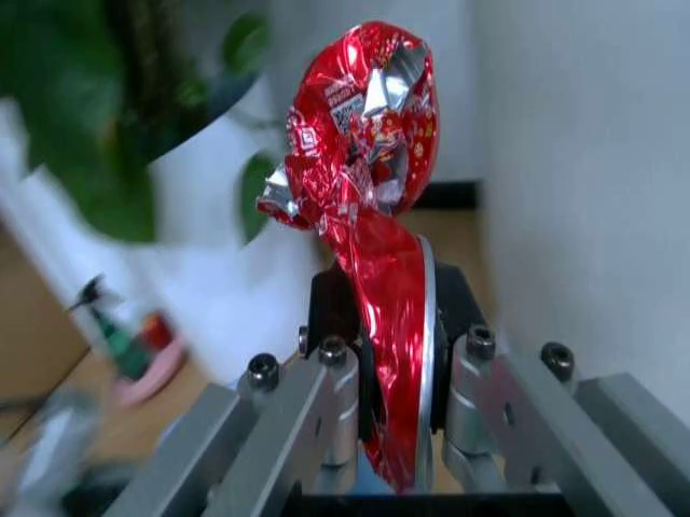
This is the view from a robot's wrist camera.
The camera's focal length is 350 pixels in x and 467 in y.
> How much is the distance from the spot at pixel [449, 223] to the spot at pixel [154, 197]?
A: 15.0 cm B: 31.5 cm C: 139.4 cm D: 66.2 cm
D
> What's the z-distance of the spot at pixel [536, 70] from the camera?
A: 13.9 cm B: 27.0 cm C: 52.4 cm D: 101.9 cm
B
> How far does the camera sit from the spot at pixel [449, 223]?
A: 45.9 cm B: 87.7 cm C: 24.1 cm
B
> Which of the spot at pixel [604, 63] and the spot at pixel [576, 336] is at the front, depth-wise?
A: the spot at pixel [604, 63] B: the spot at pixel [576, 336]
A
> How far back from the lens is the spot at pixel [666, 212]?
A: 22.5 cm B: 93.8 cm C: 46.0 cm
A
